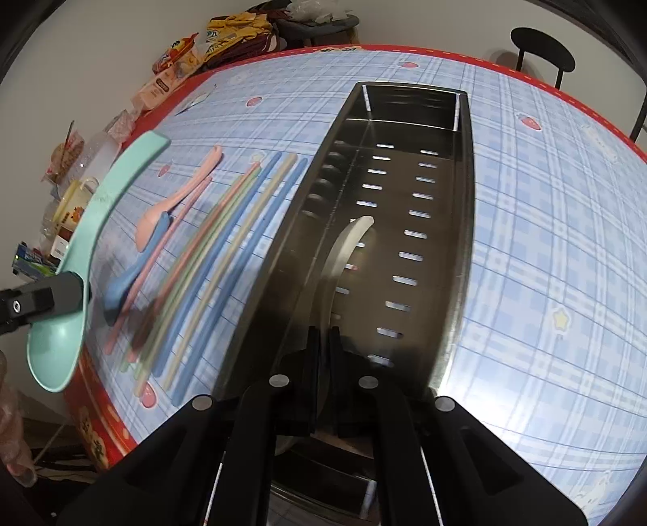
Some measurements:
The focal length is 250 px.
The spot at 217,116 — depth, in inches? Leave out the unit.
11.9

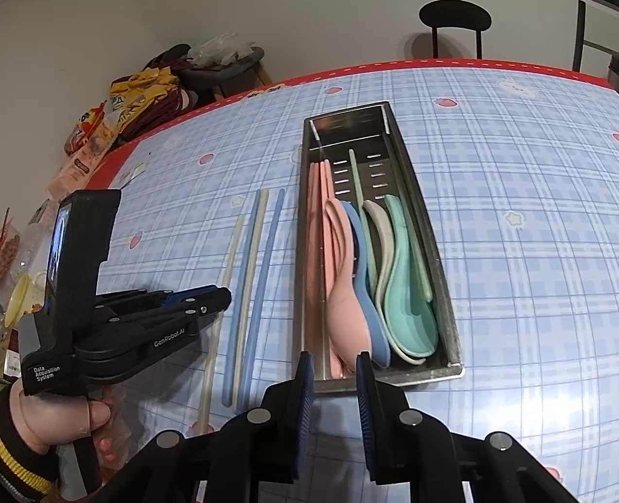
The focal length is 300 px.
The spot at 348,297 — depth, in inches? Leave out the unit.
7.3

